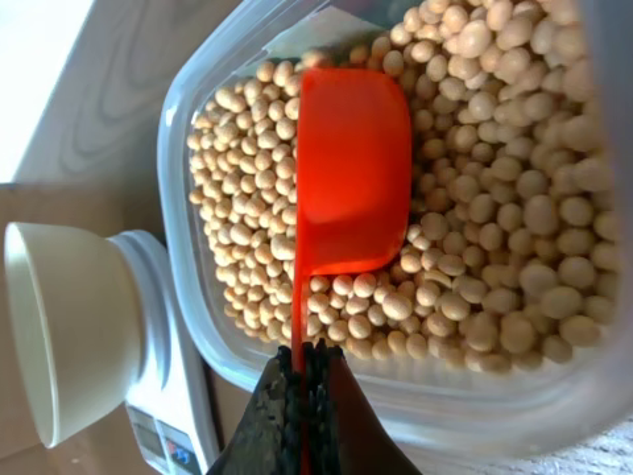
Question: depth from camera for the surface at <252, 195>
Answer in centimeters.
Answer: 16.1 centimeters

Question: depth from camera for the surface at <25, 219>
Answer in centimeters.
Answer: 86.2 centimeters

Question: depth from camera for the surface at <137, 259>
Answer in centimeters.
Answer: 32.0 centimeters

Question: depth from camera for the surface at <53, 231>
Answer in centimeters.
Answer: 29.6 centimeters

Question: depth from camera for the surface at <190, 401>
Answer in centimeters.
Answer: 30.7 centimeters

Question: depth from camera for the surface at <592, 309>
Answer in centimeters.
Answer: 8.1 centimeters

